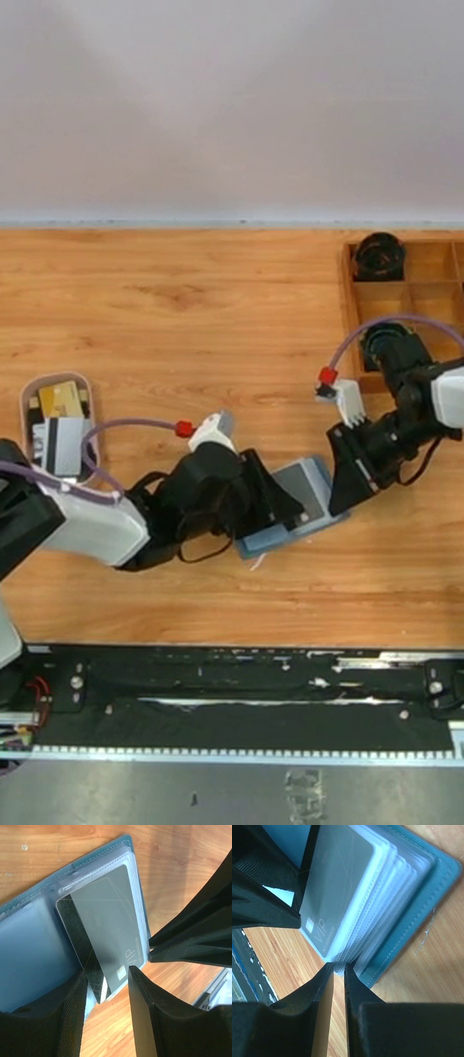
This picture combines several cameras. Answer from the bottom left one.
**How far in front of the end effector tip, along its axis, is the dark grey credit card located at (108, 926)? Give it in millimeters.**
16

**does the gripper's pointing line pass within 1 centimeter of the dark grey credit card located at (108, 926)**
No

